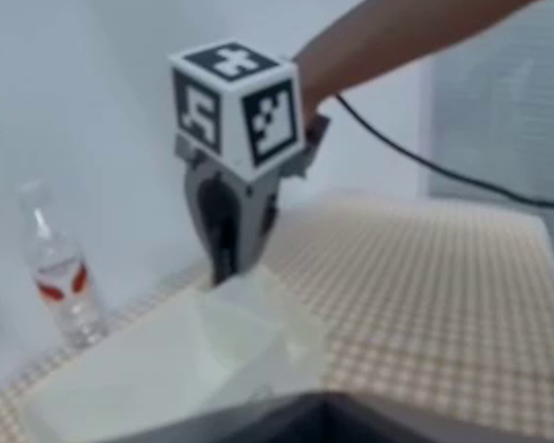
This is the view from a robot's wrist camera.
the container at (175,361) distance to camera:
291 mm
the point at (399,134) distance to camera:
777 mm
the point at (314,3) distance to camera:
732 mm
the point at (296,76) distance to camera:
211 mm
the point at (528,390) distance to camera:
222 mm
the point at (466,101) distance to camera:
653 mm
